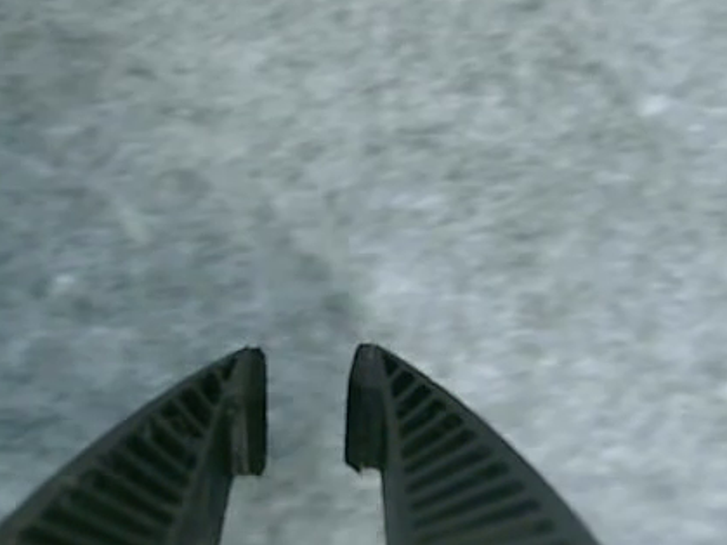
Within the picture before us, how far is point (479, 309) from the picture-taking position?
14.1cm

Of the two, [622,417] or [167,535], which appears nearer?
[167,535]

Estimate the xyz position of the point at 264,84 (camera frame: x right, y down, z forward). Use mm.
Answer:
(-19, -36, 146)

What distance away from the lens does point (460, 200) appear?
142 millimetres

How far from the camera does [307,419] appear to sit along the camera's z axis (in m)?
0.141

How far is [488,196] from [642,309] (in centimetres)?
3.3

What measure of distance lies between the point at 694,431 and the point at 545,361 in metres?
0.027

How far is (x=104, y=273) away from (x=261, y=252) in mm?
30

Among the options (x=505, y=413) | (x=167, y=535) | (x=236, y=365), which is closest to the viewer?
(x=167, y=535)

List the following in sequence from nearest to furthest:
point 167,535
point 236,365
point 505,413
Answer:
point 167,535 < point 236,365 < point 505,413

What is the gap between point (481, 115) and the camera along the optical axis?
0.143 meters

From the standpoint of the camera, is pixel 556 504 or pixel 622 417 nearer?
pixel 556 504

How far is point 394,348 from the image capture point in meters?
0.141

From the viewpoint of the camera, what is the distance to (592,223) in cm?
14.0

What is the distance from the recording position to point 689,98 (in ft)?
0.462

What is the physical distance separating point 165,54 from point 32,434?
75 mm

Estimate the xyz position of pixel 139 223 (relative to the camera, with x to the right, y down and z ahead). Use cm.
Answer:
(-4.2, -0.9, 14.6)

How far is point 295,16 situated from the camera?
0.147 metres

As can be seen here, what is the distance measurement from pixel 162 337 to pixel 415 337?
0.151 ft

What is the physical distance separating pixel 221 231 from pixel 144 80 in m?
0.033

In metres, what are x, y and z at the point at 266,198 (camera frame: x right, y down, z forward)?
(-0.018, -0.014, 0.144)

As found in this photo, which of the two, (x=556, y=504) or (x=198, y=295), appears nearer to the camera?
(x=556, y=504)

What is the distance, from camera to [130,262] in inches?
5.71
